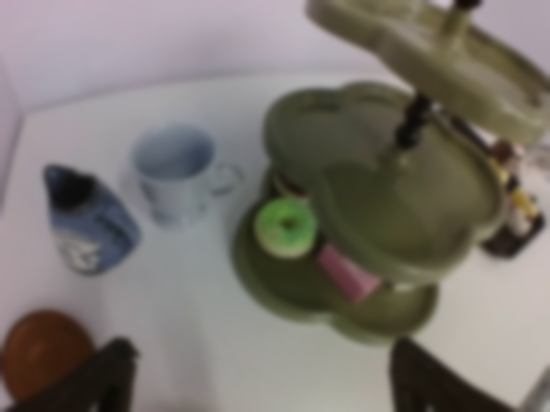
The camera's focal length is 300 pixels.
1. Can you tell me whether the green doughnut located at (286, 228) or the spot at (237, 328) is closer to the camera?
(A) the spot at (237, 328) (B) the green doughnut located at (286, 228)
A
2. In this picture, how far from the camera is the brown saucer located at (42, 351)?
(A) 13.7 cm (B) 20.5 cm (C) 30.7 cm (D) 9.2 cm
B
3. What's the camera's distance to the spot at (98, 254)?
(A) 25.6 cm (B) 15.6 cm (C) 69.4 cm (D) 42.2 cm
A
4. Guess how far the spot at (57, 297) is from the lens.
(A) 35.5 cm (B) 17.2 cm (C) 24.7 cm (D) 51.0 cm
C
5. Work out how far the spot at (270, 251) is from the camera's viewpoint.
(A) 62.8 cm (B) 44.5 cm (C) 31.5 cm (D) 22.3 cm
C
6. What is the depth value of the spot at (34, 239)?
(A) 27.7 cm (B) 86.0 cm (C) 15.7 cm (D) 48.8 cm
A
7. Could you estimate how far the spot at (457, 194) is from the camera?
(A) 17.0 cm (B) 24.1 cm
B
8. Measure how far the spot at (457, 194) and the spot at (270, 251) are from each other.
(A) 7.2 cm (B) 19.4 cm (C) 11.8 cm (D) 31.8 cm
B
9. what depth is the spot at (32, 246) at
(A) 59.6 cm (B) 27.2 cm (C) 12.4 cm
B
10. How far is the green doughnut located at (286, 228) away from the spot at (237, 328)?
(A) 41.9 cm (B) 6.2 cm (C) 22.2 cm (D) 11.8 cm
D
